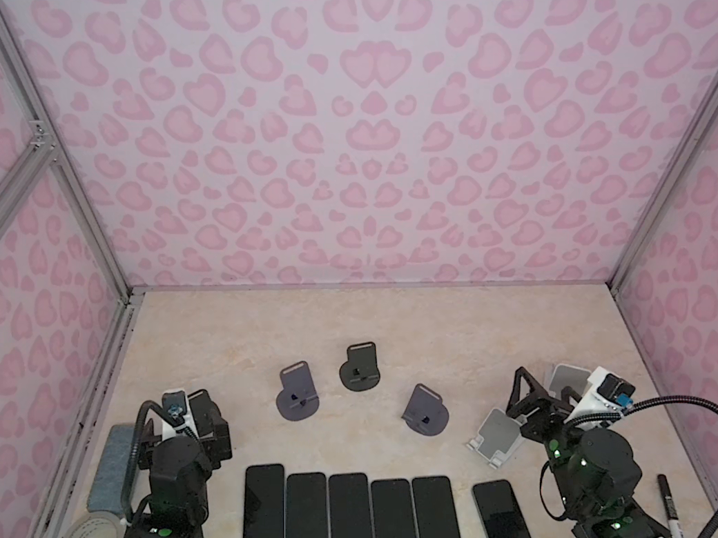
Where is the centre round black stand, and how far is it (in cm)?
(360, 372), 102.3 cm
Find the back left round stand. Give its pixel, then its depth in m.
(298, 399), 0.976 m
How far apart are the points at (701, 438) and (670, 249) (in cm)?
38.8
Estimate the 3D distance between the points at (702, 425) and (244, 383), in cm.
91.0
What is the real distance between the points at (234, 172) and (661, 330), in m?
0.964
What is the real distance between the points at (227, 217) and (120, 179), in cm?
22.0
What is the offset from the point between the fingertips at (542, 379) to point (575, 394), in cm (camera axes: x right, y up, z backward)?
4.8, -2.3, 0.4
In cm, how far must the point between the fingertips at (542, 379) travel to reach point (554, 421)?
10.6
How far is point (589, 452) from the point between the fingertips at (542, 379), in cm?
21.1
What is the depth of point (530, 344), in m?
1.133
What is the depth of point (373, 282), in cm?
125.8
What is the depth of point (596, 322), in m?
1.178
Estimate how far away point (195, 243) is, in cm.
116.2
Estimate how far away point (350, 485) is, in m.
0.909
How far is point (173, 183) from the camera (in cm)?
104.5
